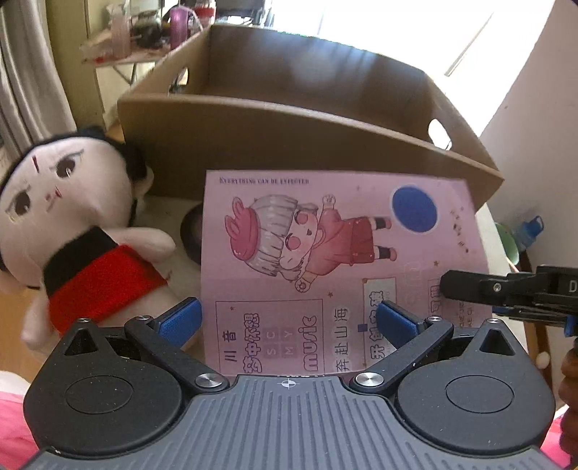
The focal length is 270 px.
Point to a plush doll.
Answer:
(61, 223)

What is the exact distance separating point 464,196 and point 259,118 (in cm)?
16.6

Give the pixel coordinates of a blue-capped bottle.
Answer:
(529, 232)

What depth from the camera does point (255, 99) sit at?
366 mm

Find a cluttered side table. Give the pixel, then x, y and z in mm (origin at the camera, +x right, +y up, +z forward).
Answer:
[144,33], at (-451, 655, 618)

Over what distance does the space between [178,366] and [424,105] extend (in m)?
0.46

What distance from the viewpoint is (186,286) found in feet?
0.66

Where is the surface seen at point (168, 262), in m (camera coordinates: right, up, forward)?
(-0.093, -0.023, 0.207)

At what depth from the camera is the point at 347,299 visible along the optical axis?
5.87 inches

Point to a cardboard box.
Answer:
[296,133]

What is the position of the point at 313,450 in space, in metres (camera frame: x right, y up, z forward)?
(0.006, -0.041, 0.040)

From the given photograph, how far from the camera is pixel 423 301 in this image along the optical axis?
0.15m

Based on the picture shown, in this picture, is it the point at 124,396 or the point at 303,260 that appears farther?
the point at 303,260

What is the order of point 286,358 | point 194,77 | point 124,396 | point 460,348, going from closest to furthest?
1. point 124,396
2. point 460,348
3. point 286,358
4. point 194,77

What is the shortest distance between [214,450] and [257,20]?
1.51 meters

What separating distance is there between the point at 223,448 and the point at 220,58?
42.8cm

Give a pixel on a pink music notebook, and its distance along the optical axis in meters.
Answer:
[324, 260], 0.153 meters

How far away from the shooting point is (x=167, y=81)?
0.21 metres

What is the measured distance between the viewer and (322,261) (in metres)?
0.15

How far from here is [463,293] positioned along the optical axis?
0.461ft

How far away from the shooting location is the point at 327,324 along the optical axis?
14.4 cm

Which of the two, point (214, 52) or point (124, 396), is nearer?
point (124, 396)
